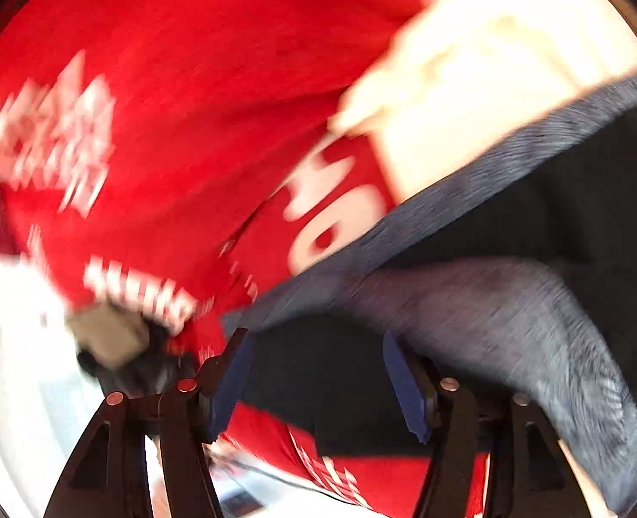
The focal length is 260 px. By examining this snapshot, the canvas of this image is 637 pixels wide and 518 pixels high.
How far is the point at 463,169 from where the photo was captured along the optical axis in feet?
0.483

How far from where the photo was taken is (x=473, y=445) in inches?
1.95

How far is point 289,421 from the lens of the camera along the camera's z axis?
0.312 m

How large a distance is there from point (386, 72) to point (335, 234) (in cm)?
16.1

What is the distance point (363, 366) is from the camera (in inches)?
8.58

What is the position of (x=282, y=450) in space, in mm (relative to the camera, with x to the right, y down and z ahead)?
(-62, 336, 369)

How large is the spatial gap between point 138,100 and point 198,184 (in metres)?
0.115

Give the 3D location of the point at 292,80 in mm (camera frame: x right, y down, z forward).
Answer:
(-19, -133, 162)

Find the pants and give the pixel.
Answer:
[516, 282]

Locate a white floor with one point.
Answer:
(20, 359)

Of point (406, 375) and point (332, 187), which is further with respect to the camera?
point (332, 187)

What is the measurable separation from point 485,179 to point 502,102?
59mm

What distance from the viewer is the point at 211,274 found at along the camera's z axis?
49.2cm

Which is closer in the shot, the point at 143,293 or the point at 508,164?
the point at 508,164

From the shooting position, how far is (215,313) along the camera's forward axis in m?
0.568

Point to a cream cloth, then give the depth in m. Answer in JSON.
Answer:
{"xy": [486, 81], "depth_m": 0.123}

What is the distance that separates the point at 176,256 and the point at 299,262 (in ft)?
0.800

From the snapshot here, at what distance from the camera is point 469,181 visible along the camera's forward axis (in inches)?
5.66

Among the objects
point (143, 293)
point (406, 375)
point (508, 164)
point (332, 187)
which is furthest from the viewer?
point (143, 293)

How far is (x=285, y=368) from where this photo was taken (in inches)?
12.45
